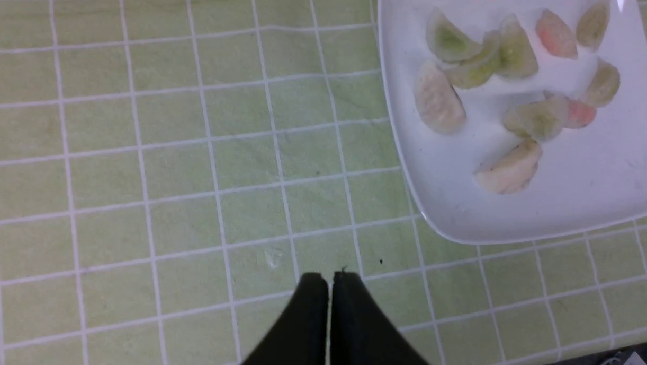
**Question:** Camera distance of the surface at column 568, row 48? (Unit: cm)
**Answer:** ~41.5 centimeters.

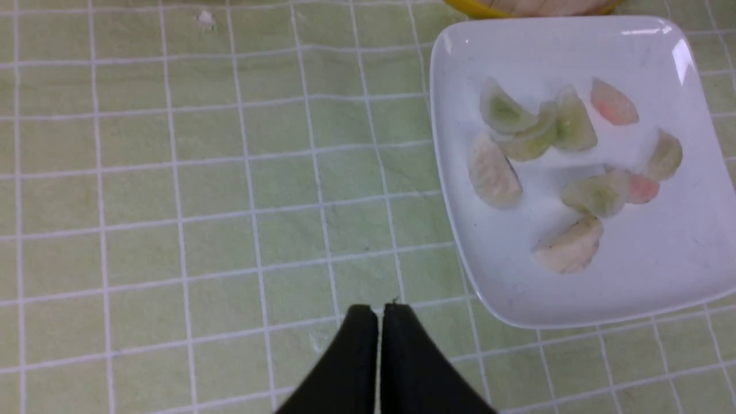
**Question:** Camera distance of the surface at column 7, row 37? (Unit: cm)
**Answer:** ~36.6 centimeters.

